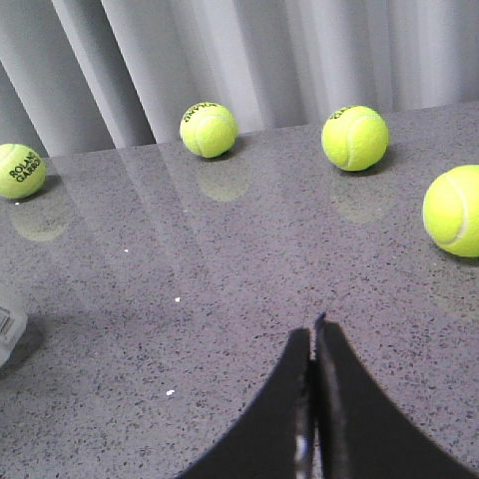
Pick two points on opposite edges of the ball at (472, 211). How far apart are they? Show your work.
True size ≈ 6.5 cm
Endpoints: (472, 165), (472, 256)
Apparent size = 256 − 165 = 91 px
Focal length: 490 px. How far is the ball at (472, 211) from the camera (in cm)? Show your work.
Distance = focal length × true size / apparent size = 490 × 6.5 / 91 = 35.0 cm
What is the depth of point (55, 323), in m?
0.40
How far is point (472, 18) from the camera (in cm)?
58.9
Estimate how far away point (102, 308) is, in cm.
40.2
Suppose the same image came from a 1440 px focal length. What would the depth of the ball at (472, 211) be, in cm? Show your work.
Distance = focal length × true size / apparent size = 1440 × 6.5 / 91 = 102.9 cm
